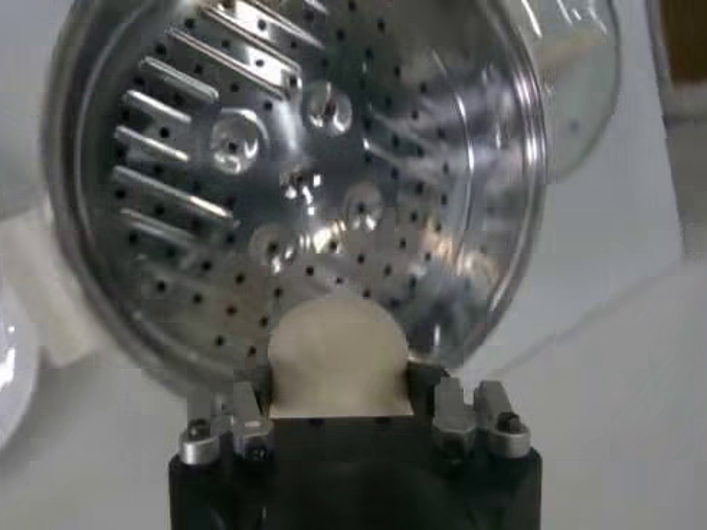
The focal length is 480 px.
<question>Camera distance of the cream bun at pixel (339,357)? [m]</question>
<answer>As far as I can tell, the cream bun at pixel (339,357) is 0.223 m from the camera.</answer>
<question>Compute the depth of the surface at (354,406) in camera coordinates. [m]</question>
<answer>The image puts the surface at (354,406) at a depth of 0.217 m.</answer>
<question>what is distance of the surface at (665,349) to the camera
[m]</question>
<answer>The camera depth at the surface at (665,349) is 0.583 m.</answer>
